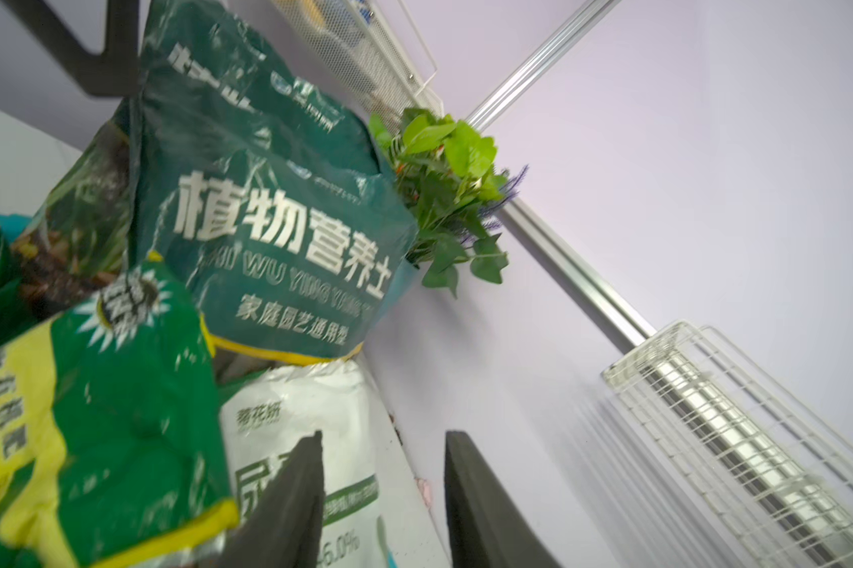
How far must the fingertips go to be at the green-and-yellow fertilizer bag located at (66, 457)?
About 3.7 in.
